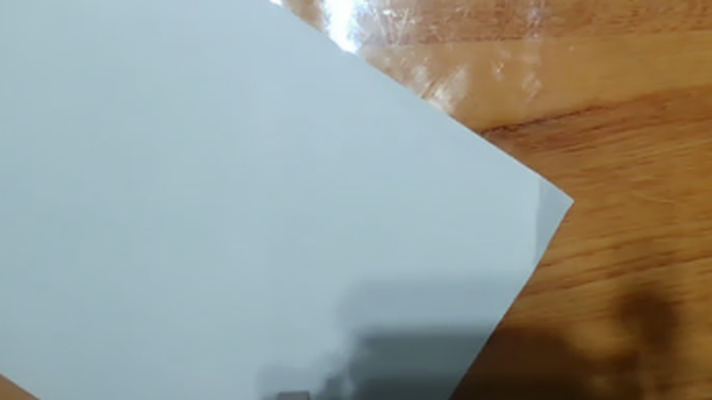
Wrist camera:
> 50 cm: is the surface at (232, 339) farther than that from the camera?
no
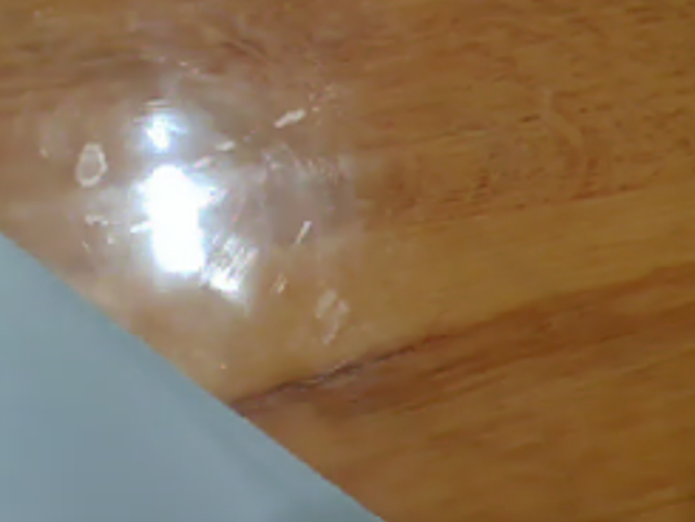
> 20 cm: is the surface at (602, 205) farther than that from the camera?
yes
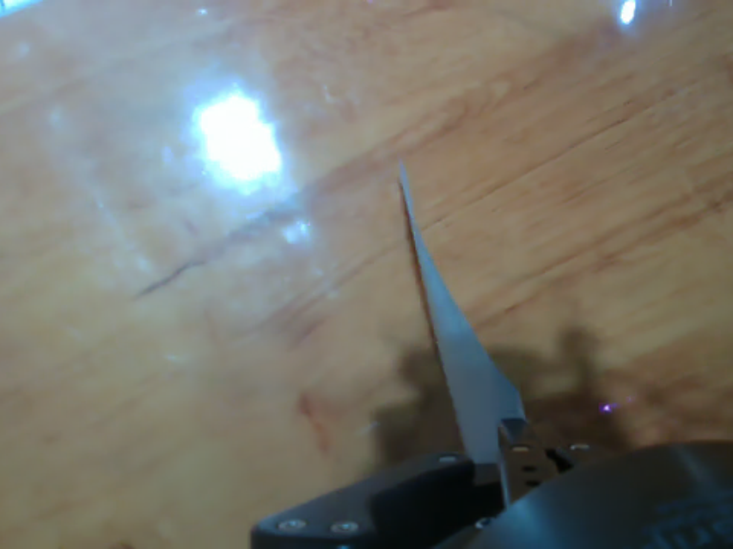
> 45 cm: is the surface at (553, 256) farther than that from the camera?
yes
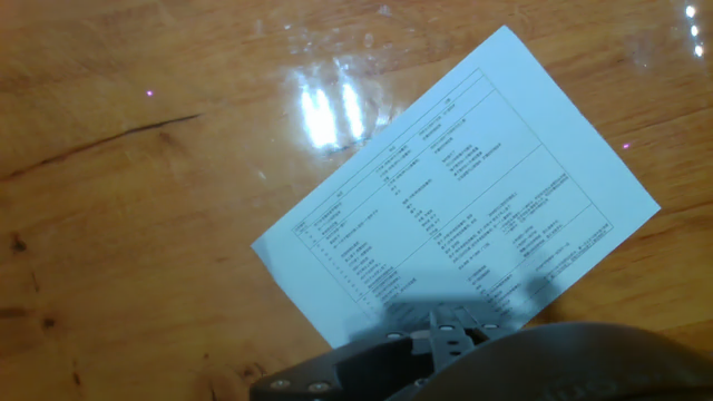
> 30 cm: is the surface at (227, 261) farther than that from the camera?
yes
